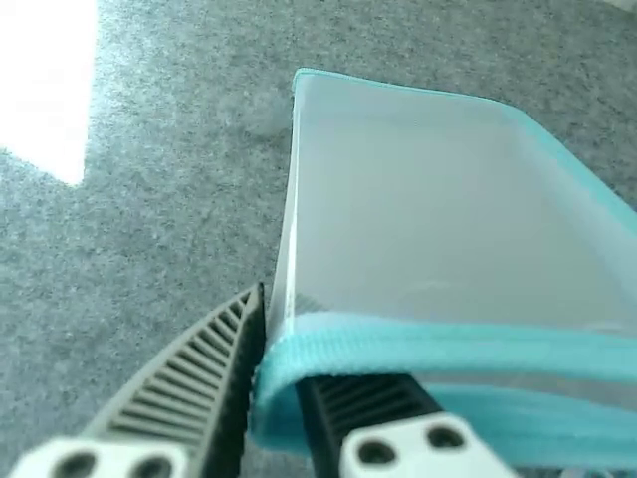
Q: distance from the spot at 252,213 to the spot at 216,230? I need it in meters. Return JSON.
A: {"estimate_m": 0.021}
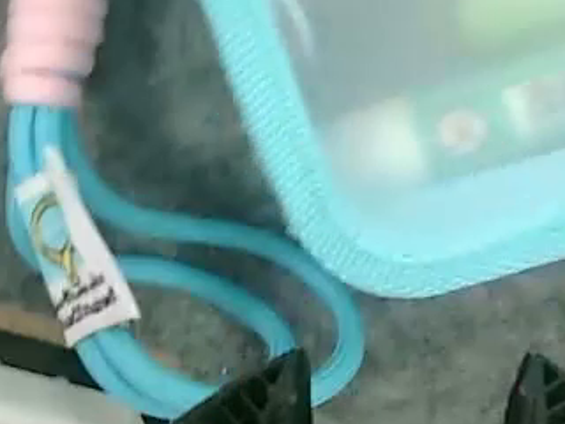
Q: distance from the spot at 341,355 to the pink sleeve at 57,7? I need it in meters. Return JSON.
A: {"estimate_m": 0.091}
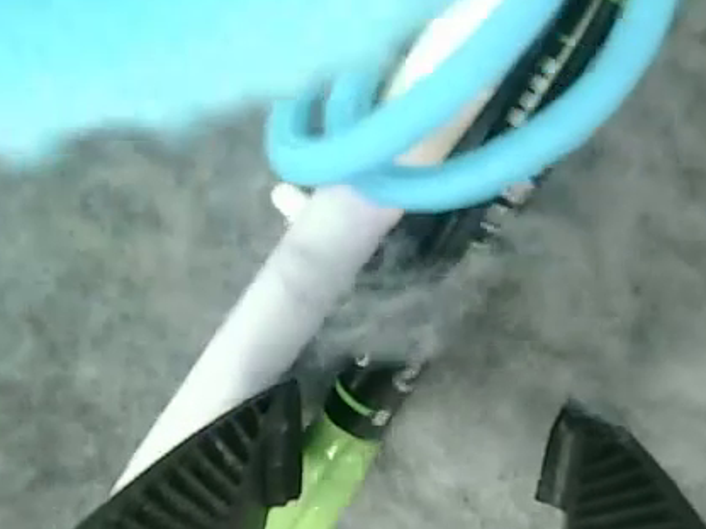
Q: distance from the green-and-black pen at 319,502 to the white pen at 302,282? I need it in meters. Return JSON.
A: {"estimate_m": 0.039}
